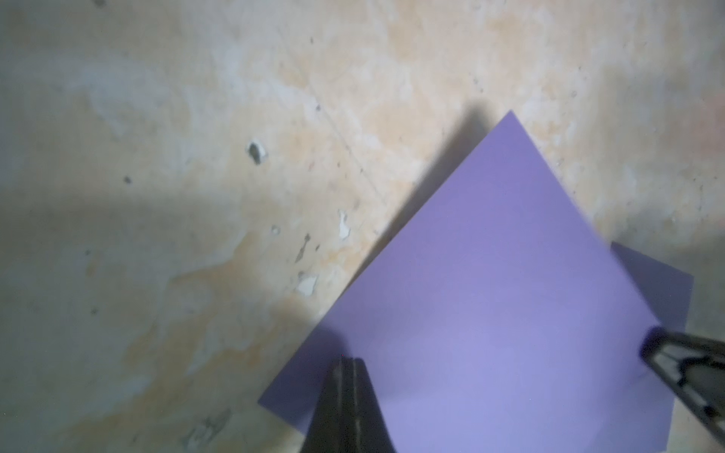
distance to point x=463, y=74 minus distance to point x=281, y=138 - 1.1 in
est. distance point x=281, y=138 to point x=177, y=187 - 1.4 in
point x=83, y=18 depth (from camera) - 2.7 in
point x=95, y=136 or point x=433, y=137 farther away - Point x=433, y=137
